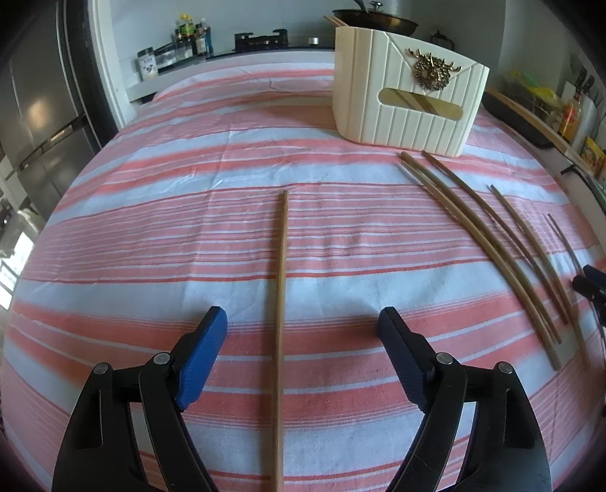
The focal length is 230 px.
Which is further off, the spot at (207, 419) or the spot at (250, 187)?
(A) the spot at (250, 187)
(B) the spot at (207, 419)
A
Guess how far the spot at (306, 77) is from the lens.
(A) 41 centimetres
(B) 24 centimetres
A
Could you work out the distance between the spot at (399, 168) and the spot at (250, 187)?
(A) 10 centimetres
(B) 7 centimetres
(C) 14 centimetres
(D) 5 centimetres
C
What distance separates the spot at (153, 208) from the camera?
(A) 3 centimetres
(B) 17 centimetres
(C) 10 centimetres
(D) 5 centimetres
B
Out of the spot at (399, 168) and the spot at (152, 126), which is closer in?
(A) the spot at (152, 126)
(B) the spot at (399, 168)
B
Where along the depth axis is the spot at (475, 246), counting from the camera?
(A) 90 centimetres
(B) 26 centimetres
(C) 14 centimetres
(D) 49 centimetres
C
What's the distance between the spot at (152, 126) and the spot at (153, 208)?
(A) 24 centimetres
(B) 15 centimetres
A
